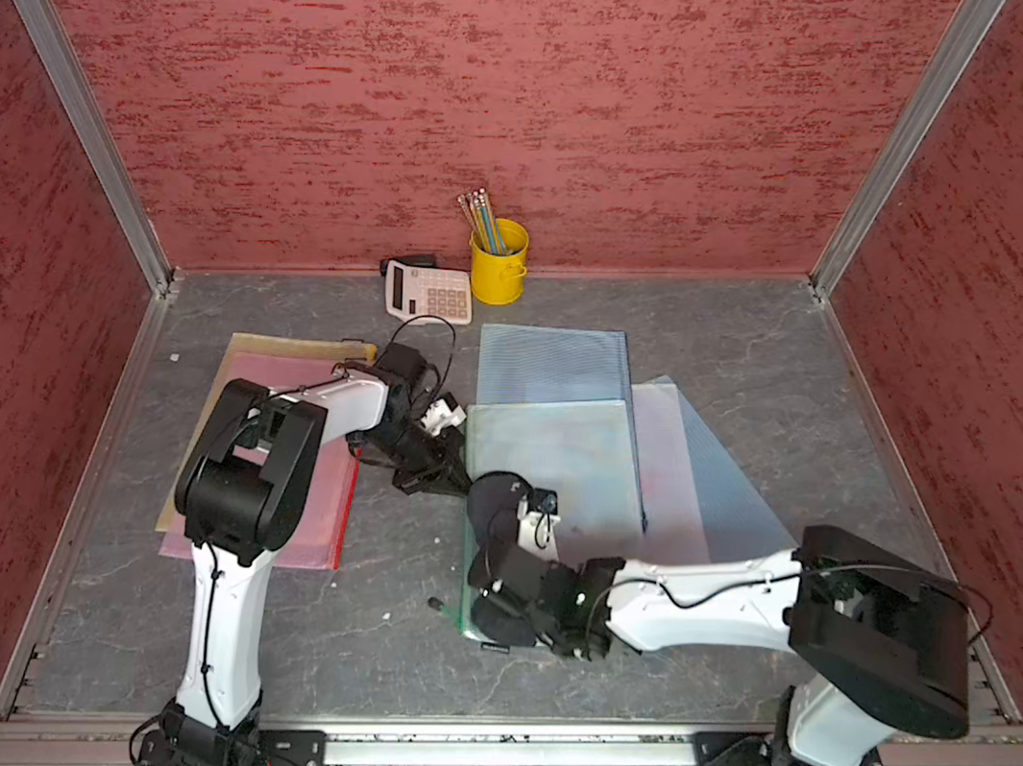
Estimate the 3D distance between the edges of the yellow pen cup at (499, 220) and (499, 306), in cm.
14.8
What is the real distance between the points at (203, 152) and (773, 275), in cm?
99.7
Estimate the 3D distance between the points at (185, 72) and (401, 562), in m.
0.732
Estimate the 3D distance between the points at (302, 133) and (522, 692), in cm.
81.5
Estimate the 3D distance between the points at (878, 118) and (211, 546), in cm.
106.0
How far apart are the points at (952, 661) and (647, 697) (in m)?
0.422
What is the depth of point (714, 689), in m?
0.814
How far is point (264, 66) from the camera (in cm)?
95.6
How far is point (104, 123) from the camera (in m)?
1.024
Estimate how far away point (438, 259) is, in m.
1.243
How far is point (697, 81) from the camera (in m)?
0.973
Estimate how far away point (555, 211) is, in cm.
115.1
